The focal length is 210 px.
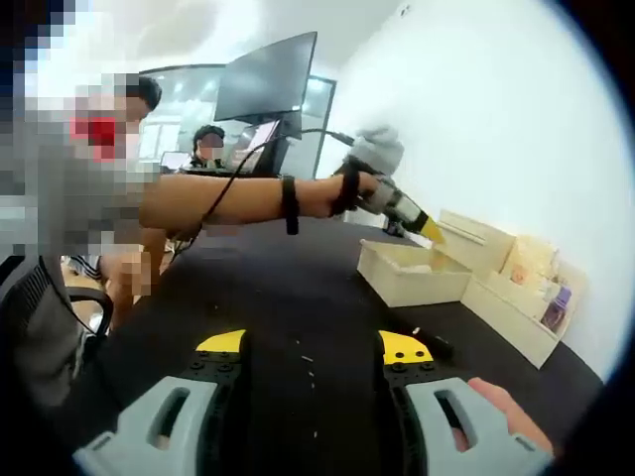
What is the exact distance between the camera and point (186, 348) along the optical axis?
0.127m

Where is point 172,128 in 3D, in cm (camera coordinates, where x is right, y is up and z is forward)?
(-191.4, 145.9, 202.6)

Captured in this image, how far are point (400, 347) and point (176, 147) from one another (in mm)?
3032

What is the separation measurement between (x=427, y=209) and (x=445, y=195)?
10.5cm

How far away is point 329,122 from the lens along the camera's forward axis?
88.40 inches

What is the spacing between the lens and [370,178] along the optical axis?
24.7 centimetres

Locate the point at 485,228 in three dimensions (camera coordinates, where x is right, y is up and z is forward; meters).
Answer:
(0.292, 0.016, 0.274)

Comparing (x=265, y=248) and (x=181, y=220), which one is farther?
(x=265, y=248)

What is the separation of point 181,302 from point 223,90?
3.568ft

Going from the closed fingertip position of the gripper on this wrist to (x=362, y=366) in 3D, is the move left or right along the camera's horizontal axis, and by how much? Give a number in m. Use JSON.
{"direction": "right", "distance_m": 0.029}

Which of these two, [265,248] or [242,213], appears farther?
[265,248]

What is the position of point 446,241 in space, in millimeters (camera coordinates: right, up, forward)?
(267, -8, 368)

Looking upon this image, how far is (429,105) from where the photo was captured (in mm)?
661

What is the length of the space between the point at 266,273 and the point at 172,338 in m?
0.172

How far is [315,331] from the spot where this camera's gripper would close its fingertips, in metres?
0.075

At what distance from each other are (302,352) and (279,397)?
0.170 ft

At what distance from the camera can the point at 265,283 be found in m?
0.264

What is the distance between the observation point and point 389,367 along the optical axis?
0.071 meters

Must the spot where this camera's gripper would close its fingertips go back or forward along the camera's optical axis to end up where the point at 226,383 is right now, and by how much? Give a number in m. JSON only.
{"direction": "back", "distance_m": 0.069}

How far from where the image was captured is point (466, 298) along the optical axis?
11.57 inches

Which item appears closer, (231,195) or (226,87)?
(231,195)

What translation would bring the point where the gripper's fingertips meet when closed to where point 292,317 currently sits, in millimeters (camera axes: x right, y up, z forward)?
(-36, -28, 80)

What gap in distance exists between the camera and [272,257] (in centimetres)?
35.0

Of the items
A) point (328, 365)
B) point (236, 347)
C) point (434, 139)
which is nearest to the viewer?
point (236, 347)

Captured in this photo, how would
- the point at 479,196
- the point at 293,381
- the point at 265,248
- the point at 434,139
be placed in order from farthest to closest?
the point at 434,139
the point at 479,196
the point at 265,248
the point at 293,381

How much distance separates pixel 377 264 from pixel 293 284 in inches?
5.11

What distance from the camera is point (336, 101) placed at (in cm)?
206.6
